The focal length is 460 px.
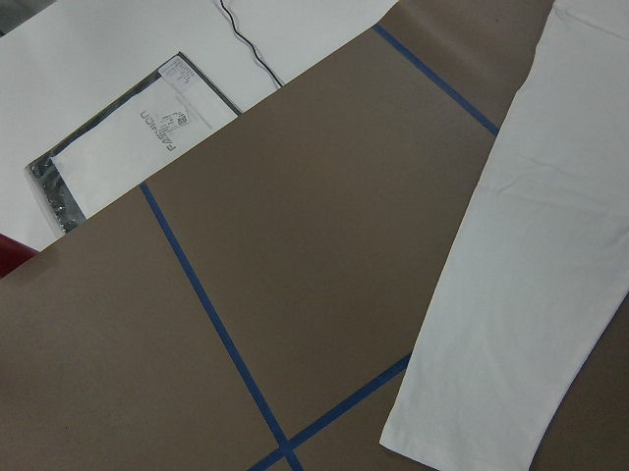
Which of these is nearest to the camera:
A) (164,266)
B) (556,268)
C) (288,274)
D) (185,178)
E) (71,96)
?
(556,268)

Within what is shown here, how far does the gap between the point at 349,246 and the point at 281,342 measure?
0.441ft

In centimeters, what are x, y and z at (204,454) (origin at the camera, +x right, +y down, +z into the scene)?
(-11.6, 22.9, 48.1)

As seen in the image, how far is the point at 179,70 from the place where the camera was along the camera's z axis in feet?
2.80

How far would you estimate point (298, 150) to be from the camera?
60.2 centimetres

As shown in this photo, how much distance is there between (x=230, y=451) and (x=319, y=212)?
0.933ft

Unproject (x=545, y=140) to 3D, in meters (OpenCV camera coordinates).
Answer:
(0.269, -0.113, 0.531)

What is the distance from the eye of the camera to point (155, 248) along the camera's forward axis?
59.2 cm

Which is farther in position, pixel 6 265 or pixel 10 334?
pixel 6 265

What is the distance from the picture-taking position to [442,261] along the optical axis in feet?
1.65

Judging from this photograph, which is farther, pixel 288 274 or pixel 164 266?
pixel 164 266

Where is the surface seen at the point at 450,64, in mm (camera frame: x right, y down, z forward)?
(178, -229, 601)

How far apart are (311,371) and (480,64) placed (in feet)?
1.44

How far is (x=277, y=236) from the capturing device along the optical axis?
561mm

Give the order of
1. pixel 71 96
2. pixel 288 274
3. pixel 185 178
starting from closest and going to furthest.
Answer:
pixel 288 274
pixel 185 178
pixel 71 96

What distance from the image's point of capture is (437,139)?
563 mm

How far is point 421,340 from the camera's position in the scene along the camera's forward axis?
1.566ft

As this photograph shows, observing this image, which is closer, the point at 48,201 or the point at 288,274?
the point at 288,274

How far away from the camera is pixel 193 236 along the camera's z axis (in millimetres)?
587

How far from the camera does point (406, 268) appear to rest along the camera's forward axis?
0.51 metres

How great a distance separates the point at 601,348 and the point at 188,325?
43.8 centimetres

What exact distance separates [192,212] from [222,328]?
16.5 centimetres

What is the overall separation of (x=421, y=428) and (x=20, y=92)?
38.50 inches
